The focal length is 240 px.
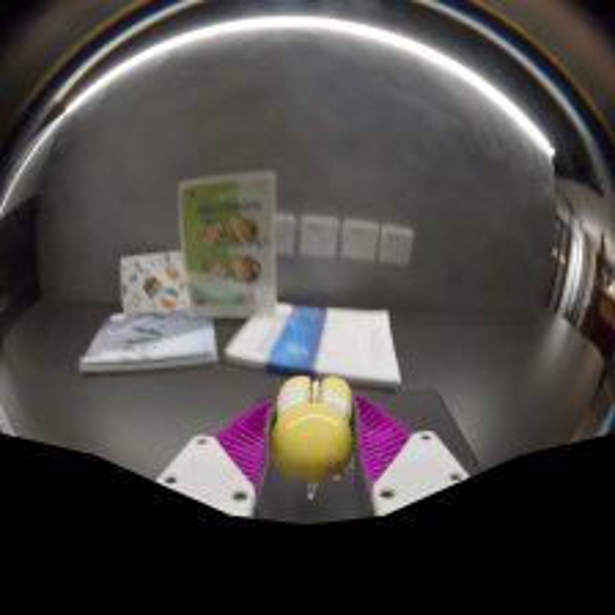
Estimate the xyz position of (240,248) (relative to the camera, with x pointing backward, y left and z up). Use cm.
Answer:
(-48.4, 14.3, 12.3)

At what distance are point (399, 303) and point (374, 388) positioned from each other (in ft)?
1.156

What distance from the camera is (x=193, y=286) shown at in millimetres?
508

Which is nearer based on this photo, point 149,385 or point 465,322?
point 149,385

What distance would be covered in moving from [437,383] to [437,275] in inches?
14.39

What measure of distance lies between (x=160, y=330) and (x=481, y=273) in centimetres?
92.9

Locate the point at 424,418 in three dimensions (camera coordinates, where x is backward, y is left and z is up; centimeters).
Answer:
(-30.7, -17.8, -17.1)

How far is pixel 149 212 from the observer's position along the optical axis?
1.614 feet

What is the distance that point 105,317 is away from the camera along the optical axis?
1.592ft

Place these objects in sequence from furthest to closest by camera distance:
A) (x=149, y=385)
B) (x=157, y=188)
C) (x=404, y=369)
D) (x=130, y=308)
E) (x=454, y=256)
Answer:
(x=454, y=256), (x=130, y=308), (x=157, y=188), (x=404, y=369), (x=149, y=385)

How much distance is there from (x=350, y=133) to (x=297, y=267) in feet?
1.218

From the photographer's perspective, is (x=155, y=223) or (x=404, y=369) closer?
(x=404, y=369)

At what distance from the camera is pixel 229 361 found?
1.317ft

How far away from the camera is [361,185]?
52.2 cm

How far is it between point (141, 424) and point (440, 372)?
532mm

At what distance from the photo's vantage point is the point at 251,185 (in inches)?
16.91

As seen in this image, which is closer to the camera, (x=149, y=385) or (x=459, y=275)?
(x=149, y=385)

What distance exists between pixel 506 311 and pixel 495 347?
380 mm

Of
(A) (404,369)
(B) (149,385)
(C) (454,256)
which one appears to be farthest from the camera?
(C) (454,256)

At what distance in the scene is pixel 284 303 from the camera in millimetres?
626

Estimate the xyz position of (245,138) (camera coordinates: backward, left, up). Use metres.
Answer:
(-0.452, 0.147, 0.398)

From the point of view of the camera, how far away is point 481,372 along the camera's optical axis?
1.351ft

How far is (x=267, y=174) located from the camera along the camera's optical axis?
0.422m
